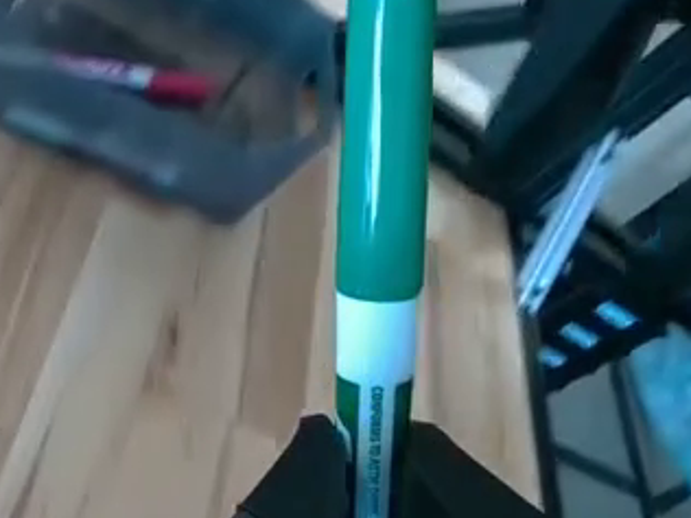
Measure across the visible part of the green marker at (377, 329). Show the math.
Actual size ≈ 1.0 cm
Opposite edges: (337, 327), (414, 331)
Size in pixels = sqrt((414 - 337)^2 + (331 - 327)^2) = 77 px
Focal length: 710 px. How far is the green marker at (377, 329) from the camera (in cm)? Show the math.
Depth = focal length * actual size / size in pixels = 710 * 1.0 / 77 = 9.2 cm
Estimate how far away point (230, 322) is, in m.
0.378
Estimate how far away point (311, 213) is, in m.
0.465
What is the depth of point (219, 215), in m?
0.404
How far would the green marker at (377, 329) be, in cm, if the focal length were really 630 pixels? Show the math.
Depth = focal length * actual size / size in pixels = 630 * 1.0 / 77 = 8.2 cm
